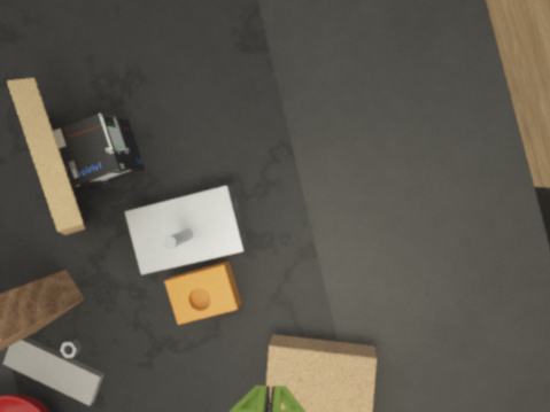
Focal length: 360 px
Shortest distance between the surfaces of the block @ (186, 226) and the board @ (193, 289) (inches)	0.4
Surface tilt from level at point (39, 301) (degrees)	90
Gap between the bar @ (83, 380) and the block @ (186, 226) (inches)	5.1
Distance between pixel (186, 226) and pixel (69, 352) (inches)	7.9
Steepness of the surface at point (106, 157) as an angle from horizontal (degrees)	0
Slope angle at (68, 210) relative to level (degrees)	37
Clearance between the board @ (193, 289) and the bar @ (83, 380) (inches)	4.4
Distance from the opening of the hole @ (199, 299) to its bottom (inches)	0.3
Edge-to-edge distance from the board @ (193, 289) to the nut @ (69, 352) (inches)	4.8
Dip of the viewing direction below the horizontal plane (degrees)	79
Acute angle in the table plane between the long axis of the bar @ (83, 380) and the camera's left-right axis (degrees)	21
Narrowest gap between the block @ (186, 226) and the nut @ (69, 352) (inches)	4.6
